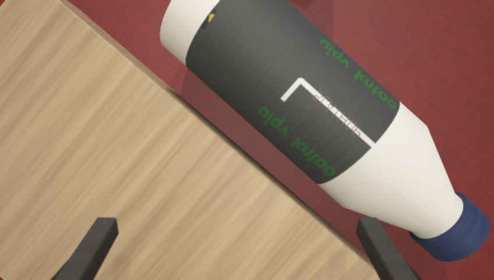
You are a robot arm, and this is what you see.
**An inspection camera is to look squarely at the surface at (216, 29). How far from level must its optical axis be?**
71 degrees

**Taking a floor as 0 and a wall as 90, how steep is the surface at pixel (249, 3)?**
19 degrees

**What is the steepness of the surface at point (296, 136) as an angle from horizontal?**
41 degrees

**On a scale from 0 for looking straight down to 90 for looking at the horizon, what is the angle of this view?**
2 degrees

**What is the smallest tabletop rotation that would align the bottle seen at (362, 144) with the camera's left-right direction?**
42 degrees

